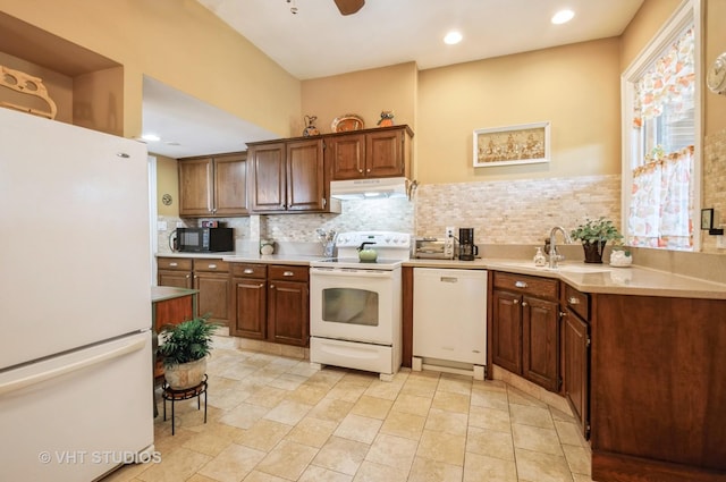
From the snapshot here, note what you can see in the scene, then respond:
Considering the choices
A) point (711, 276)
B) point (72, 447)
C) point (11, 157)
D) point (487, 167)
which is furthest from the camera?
point (487, 167)

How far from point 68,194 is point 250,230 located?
9.30ft

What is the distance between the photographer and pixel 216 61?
8.31 ft

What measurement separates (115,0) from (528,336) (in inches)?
133

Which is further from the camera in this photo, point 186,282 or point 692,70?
point 186,282

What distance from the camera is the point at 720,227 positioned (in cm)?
158

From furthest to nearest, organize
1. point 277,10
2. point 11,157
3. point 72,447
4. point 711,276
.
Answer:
point 277,10 > point 711,276 > point 72,447 > point 11,157

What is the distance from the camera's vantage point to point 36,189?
122 cm

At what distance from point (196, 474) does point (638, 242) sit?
3.34 meters

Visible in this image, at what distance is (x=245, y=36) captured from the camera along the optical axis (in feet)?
9.22

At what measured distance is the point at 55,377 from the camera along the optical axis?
1260 millimetres

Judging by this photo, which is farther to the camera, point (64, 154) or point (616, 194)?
point (616, 194)

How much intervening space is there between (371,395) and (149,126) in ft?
10.4

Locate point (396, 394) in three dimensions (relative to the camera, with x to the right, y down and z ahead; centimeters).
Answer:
(25, 115, 239)

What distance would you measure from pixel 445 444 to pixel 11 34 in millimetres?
3076

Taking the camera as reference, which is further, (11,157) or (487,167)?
(487,167)

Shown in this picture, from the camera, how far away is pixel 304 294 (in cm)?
299

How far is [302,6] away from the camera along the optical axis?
239 cm

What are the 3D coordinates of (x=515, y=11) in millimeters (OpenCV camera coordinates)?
(1183, -1777, 2463)

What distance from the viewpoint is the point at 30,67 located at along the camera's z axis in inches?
70.2

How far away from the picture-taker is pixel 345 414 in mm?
2105

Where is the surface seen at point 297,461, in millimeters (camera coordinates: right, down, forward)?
(-342, 1155, 1667)

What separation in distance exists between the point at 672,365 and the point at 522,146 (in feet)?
7.09
